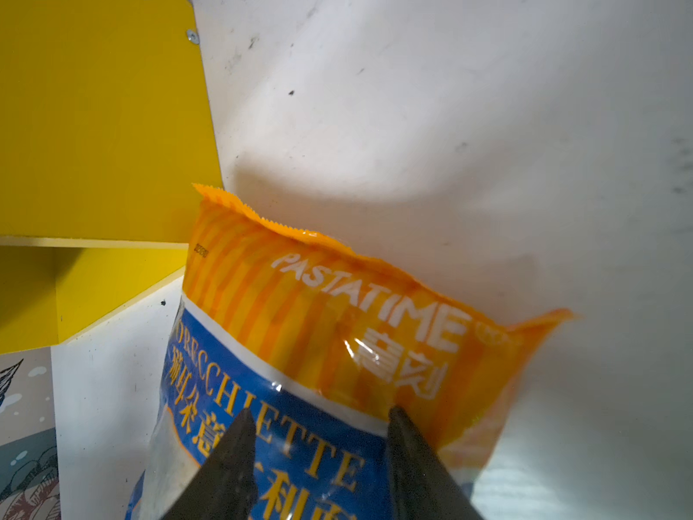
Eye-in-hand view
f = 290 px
Which is the far one, the point at column 316, row 452 or the point at column 267, row 80?
The point at column 267, row 80, it's more distant.
Which is the far one, the point at column 208, row 96 or the point at column 566, row 218?
The point at column 208, row 96, it's more distant.
Which is the far one, the point at column 512, row 160 or the point at column 15, row 456?
The point at column 15, row 456, it's more distant.
